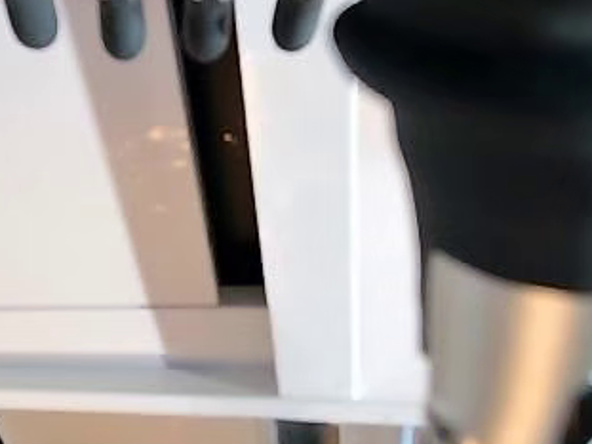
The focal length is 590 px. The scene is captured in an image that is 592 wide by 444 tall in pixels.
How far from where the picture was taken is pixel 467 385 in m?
0.08

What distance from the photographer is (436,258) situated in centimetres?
7.5

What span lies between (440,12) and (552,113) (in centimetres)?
1.3

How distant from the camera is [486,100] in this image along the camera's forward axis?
59 millimetres

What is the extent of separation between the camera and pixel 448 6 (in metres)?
0.06

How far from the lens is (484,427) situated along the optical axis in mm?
79

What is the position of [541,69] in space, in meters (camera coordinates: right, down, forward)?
(0.020, -0.013, 0.057)

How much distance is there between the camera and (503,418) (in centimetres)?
7.8

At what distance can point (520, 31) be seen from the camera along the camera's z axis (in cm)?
5.6

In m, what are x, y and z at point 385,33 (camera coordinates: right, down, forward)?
(0.009, -0.019, 0.064)

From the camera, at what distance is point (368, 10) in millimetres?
66

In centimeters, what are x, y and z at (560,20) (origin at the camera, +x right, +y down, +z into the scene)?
(2.1, -1.6, 5.4)

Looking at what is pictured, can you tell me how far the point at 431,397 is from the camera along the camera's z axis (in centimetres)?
8.6
